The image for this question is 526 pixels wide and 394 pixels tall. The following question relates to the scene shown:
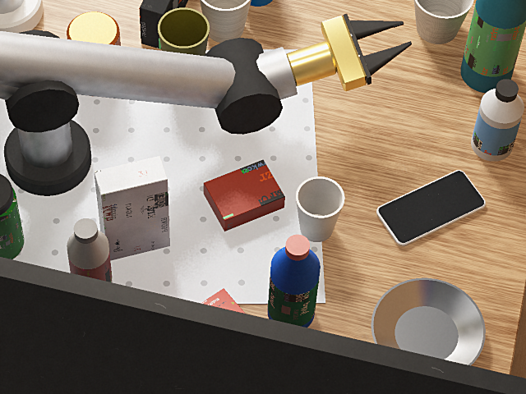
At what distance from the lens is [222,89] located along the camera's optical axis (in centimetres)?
208.4

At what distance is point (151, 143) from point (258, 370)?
2.475 ft

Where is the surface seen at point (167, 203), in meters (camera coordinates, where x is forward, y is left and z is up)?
(2.008, 0.124, -0.008)

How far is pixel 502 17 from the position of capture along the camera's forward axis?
2115 millimetres

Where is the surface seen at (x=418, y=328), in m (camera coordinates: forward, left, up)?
(2.044, -0.206, -0.174)

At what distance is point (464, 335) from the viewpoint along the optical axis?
2.036 m

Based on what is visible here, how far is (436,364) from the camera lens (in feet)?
4.675

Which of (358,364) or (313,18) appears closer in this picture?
(358,364)

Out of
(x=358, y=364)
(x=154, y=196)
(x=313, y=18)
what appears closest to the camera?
(x=358, y=364)

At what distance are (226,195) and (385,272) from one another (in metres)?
0.240

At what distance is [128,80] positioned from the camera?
201.1 centimetres

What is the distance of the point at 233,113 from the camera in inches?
82.67

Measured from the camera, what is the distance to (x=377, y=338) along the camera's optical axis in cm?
201.6

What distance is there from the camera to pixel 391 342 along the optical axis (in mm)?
2027

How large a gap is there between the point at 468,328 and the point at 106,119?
59.7 centimetres

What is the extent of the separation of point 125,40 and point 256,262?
0.424 m

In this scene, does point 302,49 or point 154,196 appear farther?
point 302,49
